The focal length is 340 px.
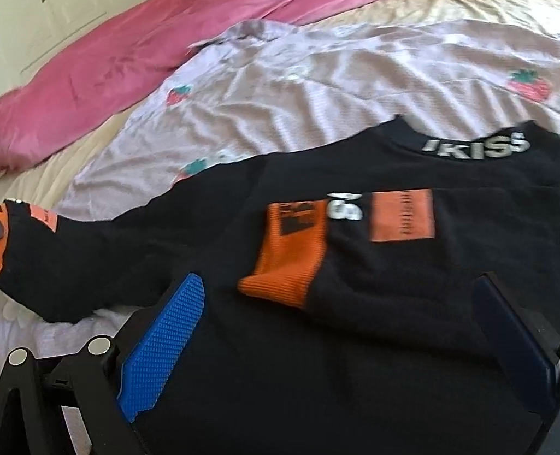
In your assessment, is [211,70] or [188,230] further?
[211,70]

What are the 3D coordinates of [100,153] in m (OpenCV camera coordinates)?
(-0.323, -0.117, 0.521)

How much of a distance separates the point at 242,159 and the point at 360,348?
23.0 cm

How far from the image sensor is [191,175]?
36.1cm

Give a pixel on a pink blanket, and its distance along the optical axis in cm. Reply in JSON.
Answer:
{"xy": [188, 16], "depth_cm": 69.7}

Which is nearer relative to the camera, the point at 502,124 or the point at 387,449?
the point at 387,449

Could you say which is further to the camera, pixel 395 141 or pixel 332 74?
pixel 332 74

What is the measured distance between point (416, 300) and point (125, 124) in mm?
581

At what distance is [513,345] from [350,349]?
0.397 feet

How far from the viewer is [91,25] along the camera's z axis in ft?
5.651

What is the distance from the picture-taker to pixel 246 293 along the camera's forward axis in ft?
0.729

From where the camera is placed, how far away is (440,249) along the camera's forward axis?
197 millimetres

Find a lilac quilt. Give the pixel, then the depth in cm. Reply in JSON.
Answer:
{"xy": [395, 81], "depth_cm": 34.3}

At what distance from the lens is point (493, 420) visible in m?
0.125

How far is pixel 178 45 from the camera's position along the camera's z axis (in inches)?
27.04

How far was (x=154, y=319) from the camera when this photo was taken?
0.295 feet

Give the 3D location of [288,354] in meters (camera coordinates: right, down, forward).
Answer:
(0.003, 0.078, 0.194)

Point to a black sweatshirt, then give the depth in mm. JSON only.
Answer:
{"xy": [450, 261], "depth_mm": 188}

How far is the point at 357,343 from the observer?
18.4 centimetres

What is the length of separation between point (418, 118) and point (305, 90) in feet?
0.477
